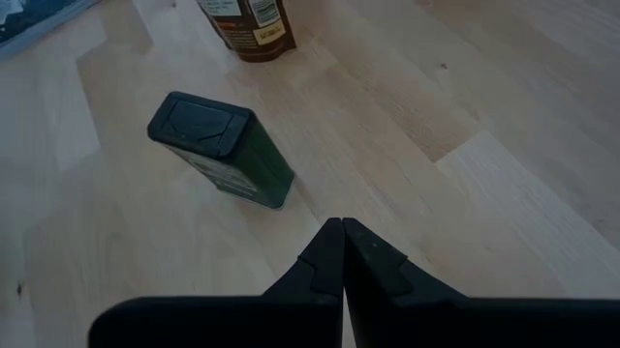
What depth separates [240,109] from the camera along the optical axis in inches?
6.27

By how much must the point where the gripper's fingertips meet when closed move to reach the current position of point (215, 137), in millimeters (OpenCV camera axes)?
(-60, -38, 48)

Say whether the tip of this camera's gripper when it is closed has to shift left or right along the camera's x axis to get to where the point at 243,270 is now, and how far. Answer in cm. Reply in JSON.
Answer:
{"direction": "left", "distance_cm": 5.8}

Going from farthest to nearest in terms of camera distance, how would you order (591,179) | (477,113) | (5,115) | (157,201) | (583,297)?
1. (5,115)
2. (157,201)
3. (477,113)
4. (591,179)
5. (583,297)

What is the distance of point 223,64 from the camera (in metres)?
0.292

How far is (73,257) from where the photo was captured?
0.798 feet

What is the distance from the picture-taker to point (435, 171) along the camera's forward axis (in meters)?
0.210

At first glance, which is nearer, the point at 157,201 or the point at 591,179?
the point at 591,179

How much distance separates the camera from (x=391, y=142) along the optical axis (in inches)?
8.84

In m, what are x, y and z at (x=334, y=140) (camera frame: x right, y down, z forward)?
(0.015, -0.026, 0.235)

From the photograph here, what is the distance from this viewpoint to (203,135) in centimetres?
15.9

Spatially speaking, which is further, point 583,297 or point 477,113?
point 477,113

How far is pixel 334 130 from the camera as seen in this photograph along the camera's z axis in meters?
0.239

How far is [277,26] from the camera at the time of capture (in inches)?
9.98

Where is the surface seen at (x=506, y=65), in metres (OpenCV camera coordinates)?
(0.141, -0.082, 0.229)

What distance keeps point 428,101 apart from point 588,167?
105 mm

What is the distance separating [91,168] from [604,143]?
38.7 cm

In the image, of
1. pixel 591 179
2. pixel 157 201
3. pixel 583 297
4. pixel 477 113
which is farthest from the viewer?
pixel 157 201

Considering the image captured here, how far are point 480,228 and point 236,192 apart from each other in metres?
0.162

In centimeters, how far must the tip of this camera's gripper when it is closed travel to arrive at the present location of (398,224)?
10.3

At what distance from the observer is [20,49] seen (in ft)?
1.227

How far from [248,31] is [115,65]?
0.171 m

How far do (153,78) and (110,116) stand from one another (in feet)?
0.176

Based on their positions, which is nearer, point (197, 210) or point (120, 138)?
point (197, 210)

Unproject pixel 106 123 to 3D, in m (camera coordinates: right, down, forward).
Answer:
(-0.197, -0.050, 0.295)

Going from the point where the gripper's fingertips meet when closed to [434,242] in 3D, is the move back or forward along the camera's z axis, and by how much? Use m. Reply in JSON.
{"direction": "forward", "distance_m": 0.083}

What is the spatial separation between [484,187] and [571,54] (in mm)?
122
